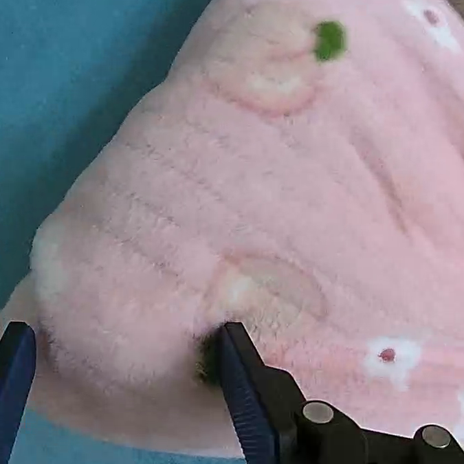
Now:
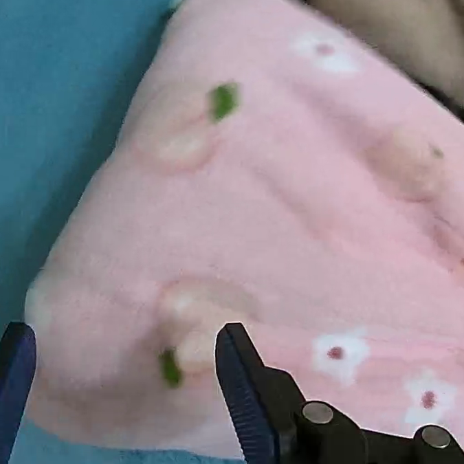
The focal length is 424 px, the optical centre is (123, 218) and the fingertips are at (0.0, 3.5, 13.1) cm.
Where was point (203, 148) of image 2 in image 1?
[302, 90]
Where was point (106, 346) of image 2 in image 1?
[140, 325]
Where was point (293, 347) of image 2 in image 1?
[346, 347]
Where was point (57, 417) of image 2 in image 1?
[63, 402]
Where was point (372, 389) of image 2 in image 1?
[420, 396]
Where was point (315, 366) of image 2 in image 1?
[367, 368]
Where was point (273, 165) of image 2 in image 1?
[375, 132]
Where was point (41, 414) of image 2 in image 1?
[45, 398]
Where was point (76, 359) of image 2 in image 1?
[98, 338]
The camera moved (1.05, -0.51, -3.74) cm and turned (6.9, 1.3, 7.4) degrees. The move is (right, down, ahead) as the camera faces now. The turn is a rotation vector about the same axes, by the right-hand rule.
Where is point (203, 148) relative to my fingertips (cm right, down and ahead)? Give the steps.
Same point in image 1: (302, 90)
Lens distortion: too large to triangulate
Estimated depth: about 15.5 cm
Right of the camera = (x - centre x) * depth / focal length = (203 - 123) * 15.5 / 424 = 2.9 cm
Down from the camera = (y - centre y) * depth / focal length = (148 - 218) * 15.5 / 424 = -2.6 cm
From the fingertips = (right, down, depth) - fingertips = (2.9, -2.6, 15.5) - (0.0, 3.5, 13.1) = (2.9, -6.1, 2.4) cm
Is that point where the fingertips would close? no
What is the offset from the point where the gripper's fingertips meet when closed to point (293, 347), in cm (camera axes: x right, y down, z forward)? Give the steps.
Same point in image 1: (346, 347)
Lens distortion: too large to triangulate
Estimated depth: about 14.7 cm
Right of the camera: about 6.5 cm
Down from the camera: about 4.9 cm
From the fingertips = (right, down, depth) - fingertips = (6.5, 4.9, 14.7) - (0.0, 3.5, 13.1) = (6.5, 1.4, 1.6) cm
Is that point where the fingertips would close? no
